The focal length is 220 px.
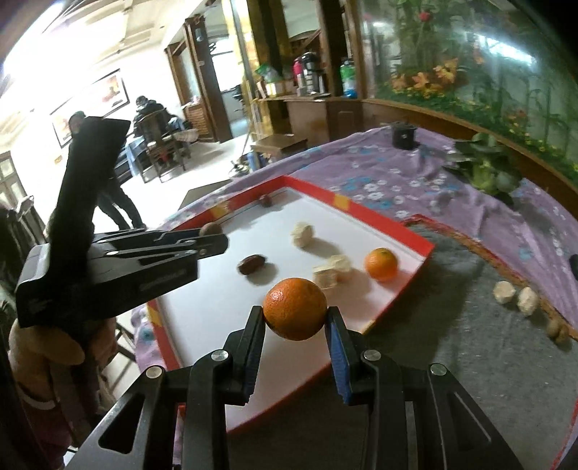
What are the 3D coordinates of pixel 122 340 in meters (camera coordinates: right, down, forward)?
(-0.952, 0.465, 0.920)

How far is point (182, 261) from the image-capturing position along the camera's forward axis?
0.120m

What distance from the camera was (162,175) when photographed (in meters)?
2.770

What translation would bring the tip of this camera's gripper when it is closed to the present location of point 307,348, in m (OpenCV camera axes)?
(0.012, 0.038, 0.042)

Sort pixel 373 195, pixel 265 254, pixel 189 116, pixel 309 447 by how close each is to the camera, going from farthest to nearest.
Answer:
pixel 189 116 > pixel 373 195 > pixel 265 254 > pixel 309 447

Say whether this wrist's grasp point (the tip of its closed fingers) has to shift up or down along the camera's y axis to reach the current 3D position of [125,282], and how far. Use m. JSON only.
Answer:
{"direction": "up", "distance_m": 0.025}

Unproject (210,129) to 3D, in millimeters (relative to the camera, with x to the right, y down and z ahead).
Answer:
(-1419, -2214, 3236)

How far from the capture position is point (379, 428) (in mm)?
45

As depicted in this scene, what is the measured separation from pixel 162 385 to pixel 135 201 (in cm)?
318.1

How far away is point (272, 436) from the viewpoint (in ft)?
0.425

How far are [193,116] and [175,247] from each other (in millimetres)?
4554

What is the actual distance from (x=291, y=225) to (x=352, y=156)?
0.866 ft

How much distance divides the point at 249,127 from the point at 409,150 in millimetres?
2093

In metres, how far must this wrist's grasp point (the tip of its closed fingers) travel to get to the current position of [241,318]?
0.086

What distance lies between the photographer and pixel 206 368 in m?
0.070

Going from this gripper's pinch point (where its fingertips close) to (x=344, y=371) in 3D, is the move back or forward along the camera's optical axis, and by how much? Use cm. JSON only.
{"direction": "back", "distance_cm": 5.6}

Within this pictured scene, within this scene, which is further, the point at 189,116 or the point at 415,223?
the point at 189,116

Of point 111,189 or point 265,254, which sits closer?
point 265,254

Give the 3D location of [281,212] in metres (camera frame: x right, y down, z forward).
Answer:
(-0.015, -0.065, 0.317)

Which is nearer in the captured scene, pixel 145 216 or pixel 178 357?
pixel 178 357

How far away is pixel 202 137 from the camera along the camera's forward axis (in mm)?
3503

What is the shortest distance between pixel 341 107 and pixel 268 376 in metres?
1.584

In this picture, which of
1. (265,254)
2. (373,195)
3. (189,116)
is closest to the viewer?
(265,254)

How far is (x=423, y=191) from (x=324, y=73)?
1619 millimetres

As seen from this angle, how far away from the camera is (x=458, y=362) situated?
139mm

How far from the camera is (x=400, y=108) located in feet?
3.292

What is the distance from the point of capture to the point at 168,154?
9.224ft
